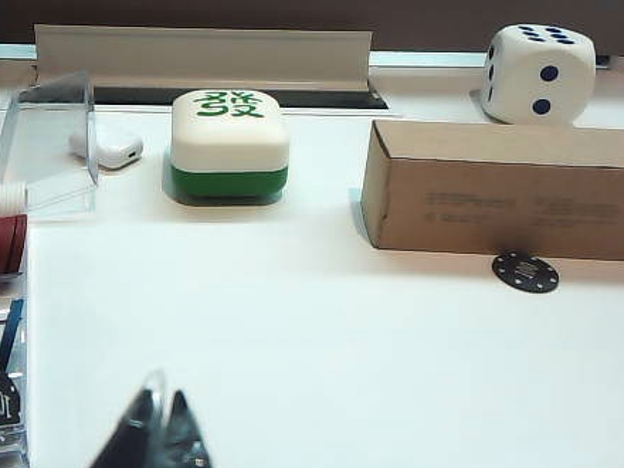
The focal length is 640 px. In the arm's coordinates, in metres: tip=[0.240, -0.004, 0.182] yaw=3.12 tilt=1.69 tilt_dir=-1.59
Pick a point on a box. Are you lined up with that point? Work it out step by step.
Box: at (516, 189)
Where the gripper would land if lowered vertically: below the image
Gap right in the image: about 0.190 m
Gap up in the image: about 0.296 m
Image right, in the arm's axes = (cos(yaw), sin(yaw)) = (cos(3.12), sin(3.12)) = (-1.000, 0.022)
Image up, in the arm's axes = (-sin(yaw), cos(yaw)) = (-0.022, -1.000)
Move = gap right * image right + gap up * image up = 0.190 * (-1.000, 0.022) + 0.296 * (-0.022, -1.000) = (-0.197, -0.292) m
New position = tip + move = (0.240, -0.004) + (-0.197, -0.292) = (0.043, -0.296) m
Distance to move = sqrt((-0.197)^2 + (-0.292)^2) = 0.352 m
Lined up (within 0.02 m)? 0.352 >= 0.02, so no
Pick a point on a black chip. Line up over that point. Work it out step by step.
Black chip: at (525, 274)
Where the gripper would land if lowered vertically: below the image
Gap right in the image: about 0.194 m
Gap up in the image: about 0.274 m
Image right, in the arm's axes = (cos(yaw), sin(yaw)) = (cos(3.12), sin(3.12)) = (-1.000, 0.022)
Image up, in the arm's axes = (-sin(yaw), cos(yaw)) = (-0.022, -1.000)
Move = gap right * image right + gap up * image up = 0.194 * (-1.000, 0.022) + 0.274 * (-0.022, -1.000) = (-0.200, -0.270) m
New position = tip + move = (0.240, -0.004) + (-0.200, -0.270) = (0.040, -0.274) m
Distance to move = sqrt((-0.200)^2 + (-0.270)^2) = 0.336 m
Lined up to begin with (within 0.02 m)? 0.336 >= 0.02, so no
